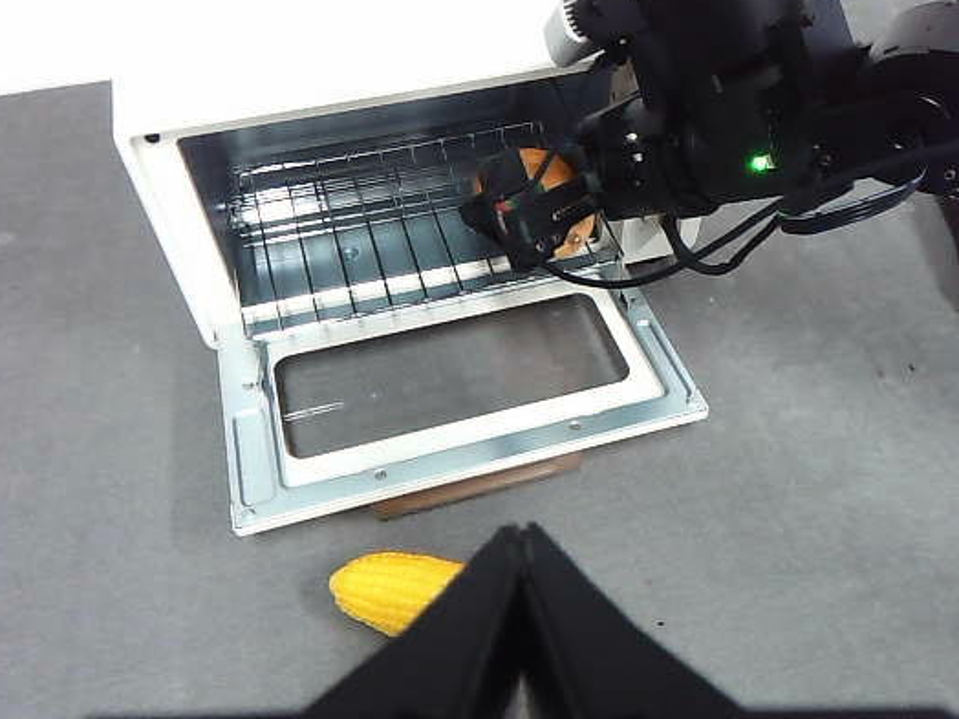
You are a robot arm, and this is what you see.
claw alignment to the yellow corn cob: left 3 in, down 7 in
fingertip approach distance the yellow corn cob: 11 in
